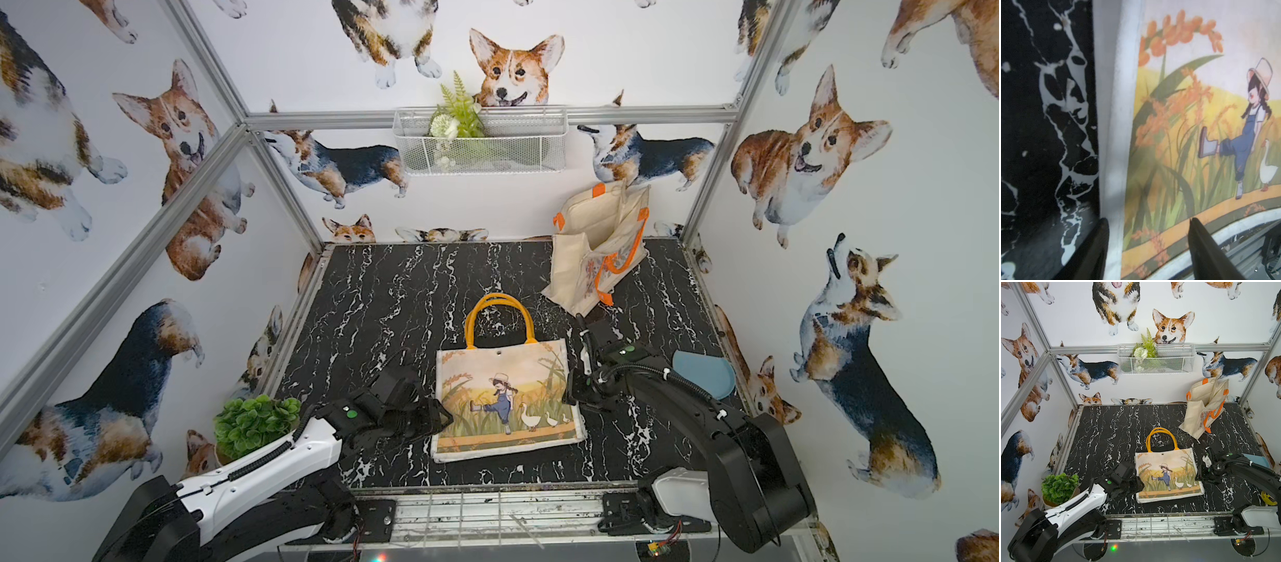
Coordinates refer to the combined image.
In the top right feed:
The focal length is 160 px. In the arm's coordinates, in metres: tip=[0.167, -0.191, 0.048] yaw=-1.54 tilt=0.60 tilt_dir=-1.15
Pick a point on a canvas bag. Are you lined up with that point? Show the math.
Canvas bag: at (1222, 122)
Where the gripper would land if it went straight down: (1128, 198)
Offset right in the image ≈ 0.081 m
Offset up in the image ≈ 0.051 m
Image right, in the arm's axes = (cos(yaw), sin(yaw)) = (cos(-1.54), sin(-1.54)) = (0.031, -1.000)
Image up, in the arm's axes = (-sin(yaw), cos(yaw)) = (1.000, 0.031)
Move = offset right × image right + offset up × image up = 0.081 × (0.031, -1.000) + 0.051 × (1.000, 0.031) = (0.054, -0.079) m
Goal = tip + move = (0.167, -0.191) + (0.054, -0.079) = (0.221, -0.270) m
Length of the move = √(0.054² + (-0.079)²) = 0.096 m
Lined up (within 0.02 m)? 0.096 ≥ 0.02, so no
